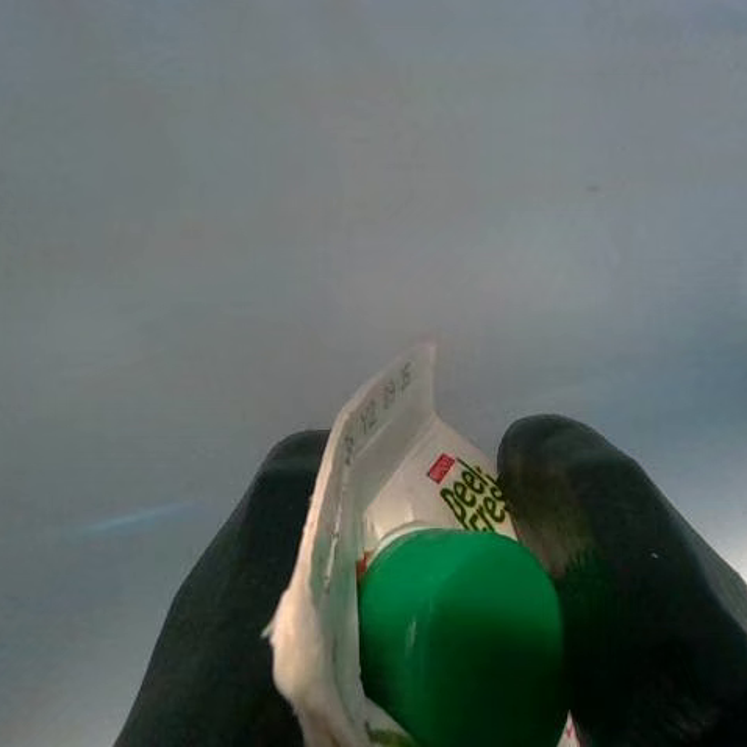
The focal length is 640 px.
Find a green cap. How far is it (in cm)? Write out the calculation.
Location: (461, 646)
Edges: (360, 638), (561, 638)
Size in pixels = 561 − 360 = 201 px
Real size ≈ 2.2 cm
Distance from the camera = focal length × real size ÷ size in pixels = 640 × 2.2 ÷ 201 = 7.0 cm
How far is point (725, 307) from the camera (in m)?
0.21
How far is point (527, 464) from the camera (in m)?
0.09
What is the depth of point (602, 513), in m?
0.07
